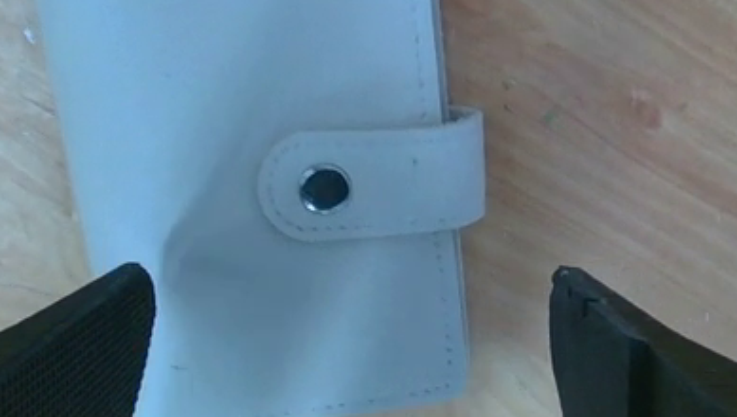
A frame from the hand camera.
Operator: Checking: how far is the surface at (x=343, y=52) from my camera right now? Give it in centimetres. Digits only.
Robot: 15.3
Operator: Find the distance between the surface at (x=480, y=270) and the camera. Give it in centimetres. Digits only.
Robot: 18.4
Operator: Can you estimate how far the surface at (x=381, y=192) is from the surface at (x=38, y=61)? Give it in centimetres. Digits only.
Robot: 7.7
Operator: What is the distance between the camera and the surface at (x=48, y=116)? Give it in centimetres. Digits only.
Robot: 17.1
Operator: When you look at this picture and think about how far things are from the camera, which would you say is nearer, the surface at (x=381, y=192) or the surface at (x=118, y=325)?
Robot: surface at (x=118, y=325)
